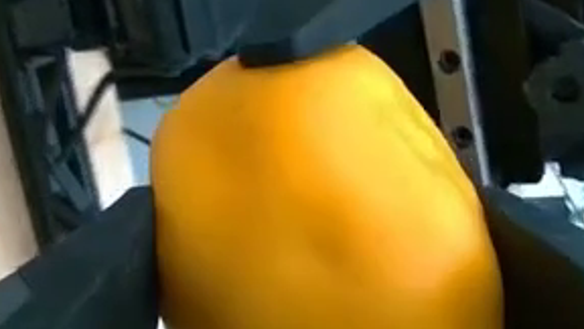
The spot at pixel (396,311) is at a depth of 85mm.
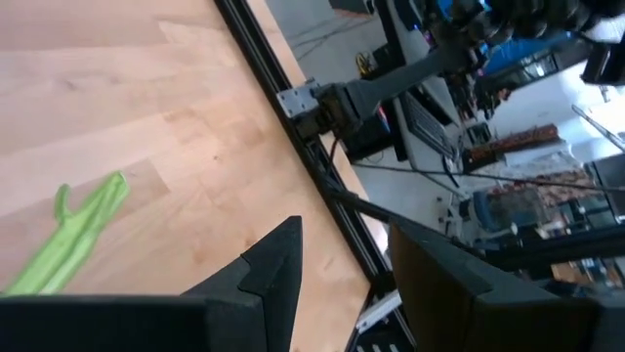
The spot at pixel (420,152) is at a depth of 1081mm.
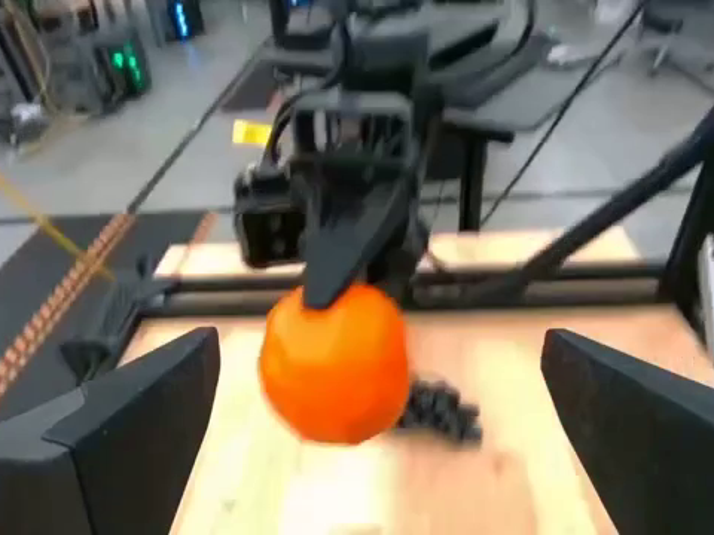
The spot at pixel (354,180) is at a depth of 230mm.
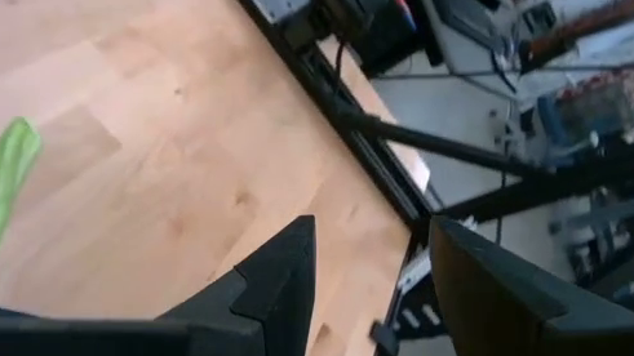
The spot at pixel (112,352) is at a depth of 37mm.
